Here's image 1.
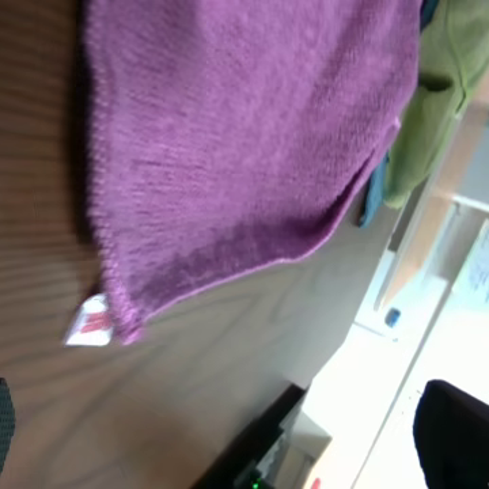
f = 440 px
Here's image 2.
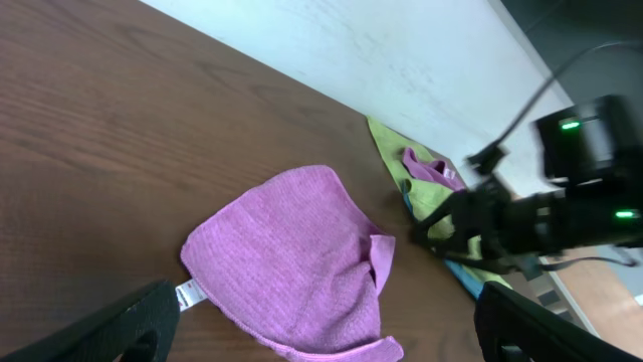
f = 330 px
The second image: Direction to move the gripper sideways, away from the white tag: right.
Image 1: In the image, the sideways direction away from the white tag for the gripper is right.
